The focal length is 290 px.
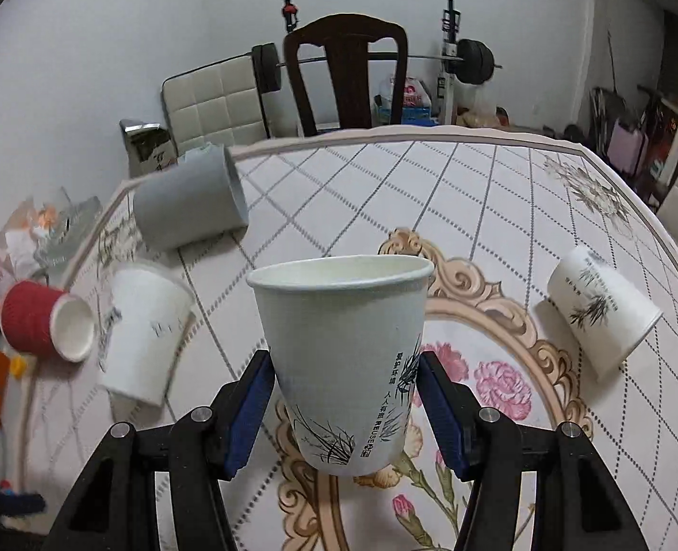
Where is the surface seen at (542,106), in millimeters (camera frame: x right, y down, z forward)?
(1781, -1511, 1816)

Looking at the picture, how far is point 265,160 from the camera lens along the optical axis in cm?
37.6

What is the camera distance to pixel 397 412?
9.8 centimetres

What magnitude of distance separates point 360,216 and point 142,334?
0.697ft

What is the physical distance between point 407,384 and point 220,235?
0.805 ft

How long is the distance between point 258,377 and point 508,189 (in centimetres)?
33.5

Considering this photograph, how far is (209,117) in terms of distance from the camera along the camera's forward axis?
0.95 meters

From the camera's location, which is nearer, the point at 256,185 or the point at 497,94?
the point at 256,185

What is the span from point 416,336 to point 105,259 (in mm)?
374

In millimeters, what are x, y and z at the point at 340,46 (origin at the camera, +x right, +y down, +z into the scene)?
(0, -746, 744)

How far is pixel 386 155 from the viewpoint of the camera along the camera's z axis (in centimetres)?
35.4

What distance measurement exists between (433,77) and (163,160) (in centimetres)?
187.3

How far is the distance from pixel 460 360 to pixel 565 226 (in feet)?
0.71

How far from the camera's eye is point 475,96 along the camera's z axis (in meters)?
1.48

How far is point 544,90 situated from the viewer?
5.550 feet

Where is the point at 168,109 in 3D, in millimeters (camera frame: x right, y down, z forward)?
(-683, -667, 898)

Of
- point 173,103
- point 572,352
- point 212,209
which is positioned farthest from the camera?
point 173,103

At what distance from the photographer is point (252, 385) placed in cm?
8.7

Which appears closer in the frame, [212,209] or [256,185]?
[212,209]

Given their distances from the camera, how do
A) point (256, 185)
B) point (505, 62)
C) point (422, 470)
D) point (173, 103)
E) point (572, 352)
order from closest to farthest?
1. point (422, 470)
2. point (572, 352)
3. point (256, 185)
4. point (173, 103)
5. point (505, 62)

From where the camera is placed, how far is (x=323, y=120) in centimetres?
193.1

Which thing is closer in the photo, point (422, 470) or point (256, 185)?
point (422, 470)

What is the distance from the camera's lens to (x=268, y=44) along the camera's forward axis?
49.96 inches
